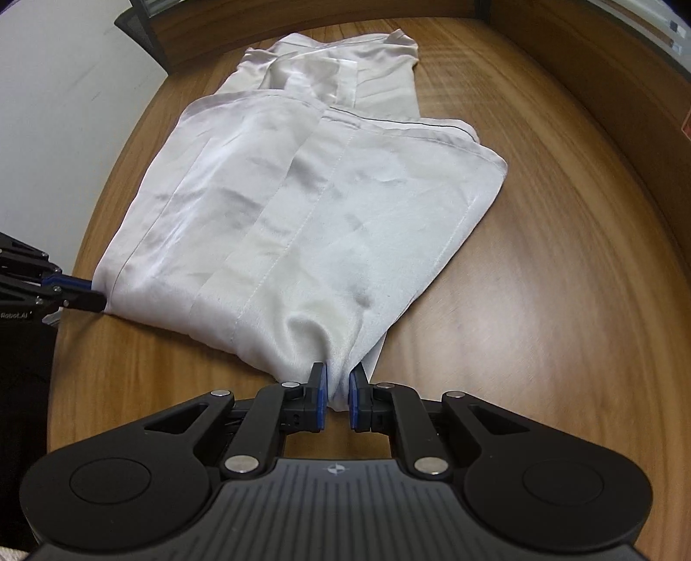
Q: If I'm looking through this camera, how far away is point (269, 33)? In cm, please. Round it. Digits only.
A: 44
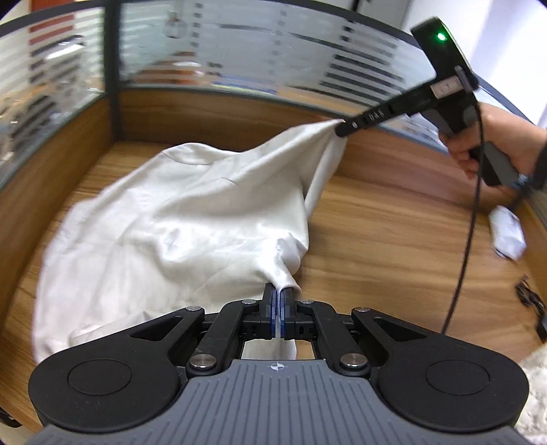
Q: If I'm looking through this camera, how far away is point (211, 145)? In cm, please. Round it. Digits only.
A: 52
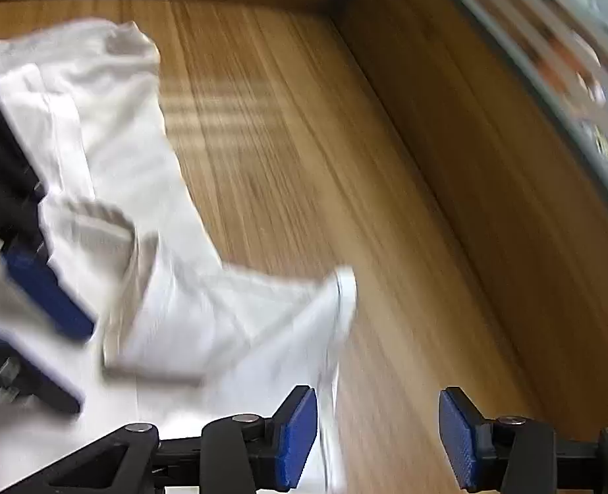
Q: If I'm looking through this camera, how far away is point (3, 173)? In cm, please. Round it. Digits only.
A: 17
